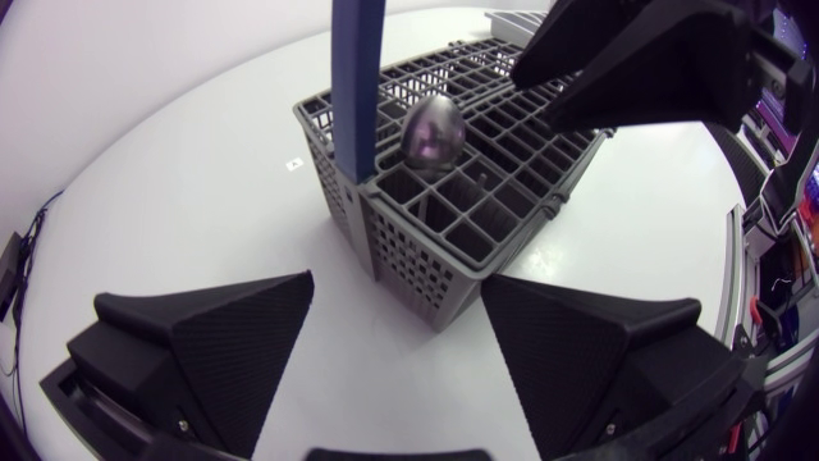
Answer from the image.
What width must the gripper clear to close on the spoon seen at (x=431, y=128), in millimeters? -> around 27 millimeters
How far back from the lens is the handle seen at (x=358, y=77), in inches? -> around 3.5 inches
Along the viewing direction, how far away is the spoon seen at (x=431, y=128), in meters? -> around 0.115 meters
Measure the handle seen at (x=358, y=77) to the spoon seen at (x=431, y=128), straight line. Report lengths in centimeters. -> around 3.9 centimeters
